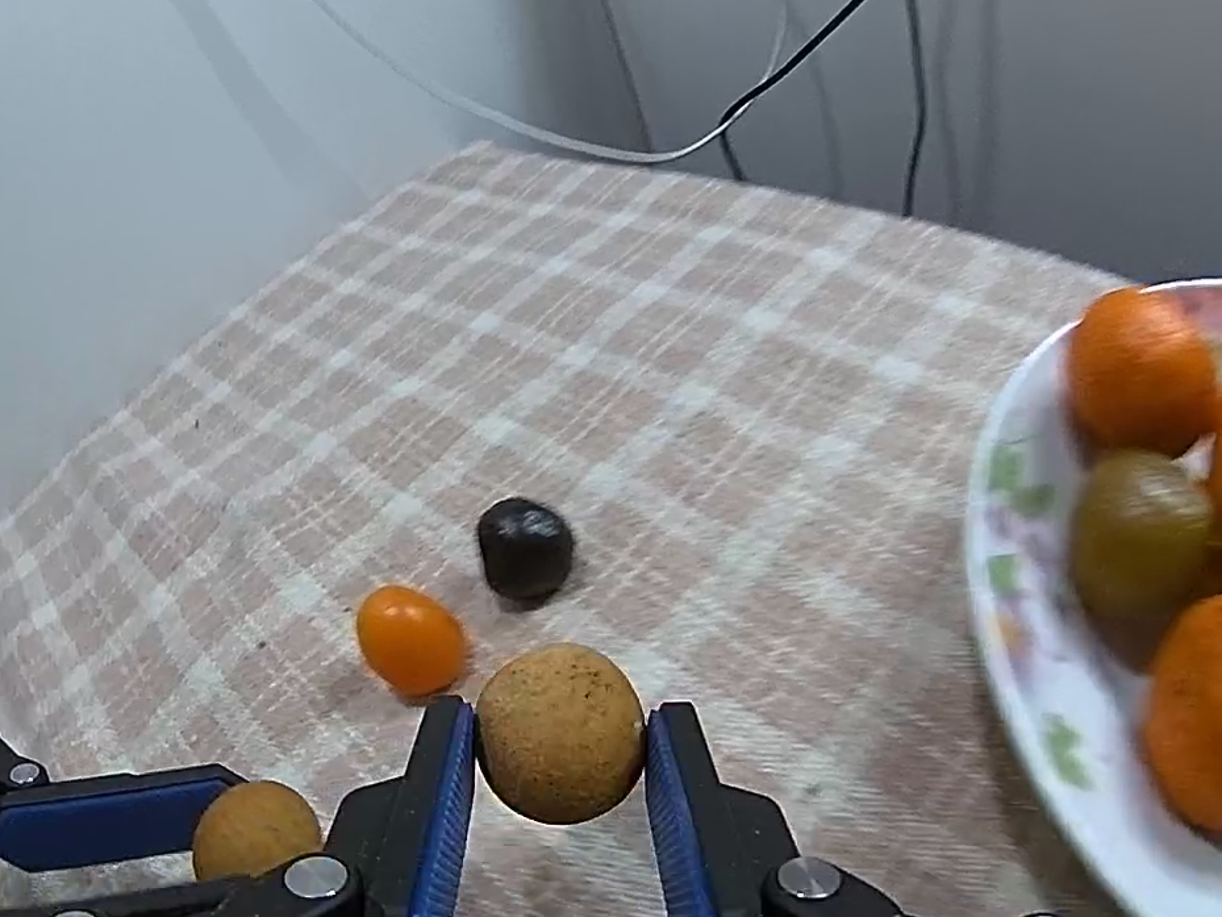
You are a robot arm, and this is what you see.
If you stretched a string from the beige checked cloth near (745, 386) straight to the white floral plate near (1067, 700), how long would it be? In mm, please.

137 millimeters

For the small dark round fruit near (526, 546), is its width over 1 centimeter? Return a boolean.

True

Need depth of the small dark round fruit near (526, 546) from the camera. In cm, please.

19.3 centimeters

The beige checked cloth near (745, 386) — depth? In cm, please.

22.9 centimeters

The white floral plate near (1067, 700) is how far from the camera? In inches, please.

4.5 inches

